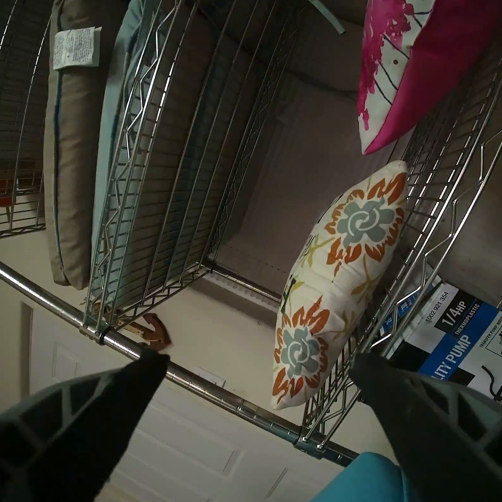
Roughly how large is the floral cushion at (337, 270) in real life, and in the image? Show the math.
Physical size ≈ 31.7 cm
Endpoints: (270, 403), (393, 161)
Size in pixels = √((393 - 270)² + (403 - 161)²) = 271 px
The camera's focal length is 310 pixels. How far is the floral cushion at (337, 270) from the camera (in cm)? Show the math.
Distance from the camera = focal length × physical size / size in pixels = 310 × 31.7 / 271 = 36.3 cm
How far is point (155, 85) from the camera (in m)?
0.35
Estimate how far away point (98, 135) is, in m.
0.42
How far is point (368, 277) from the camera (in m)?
0.36
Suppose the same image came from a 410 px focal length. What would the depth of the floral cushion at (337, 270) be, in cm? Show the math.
Distance from the camera = focal length × physical size / size in pixels = 410 × 31.7 / 271 = 48.0 cm
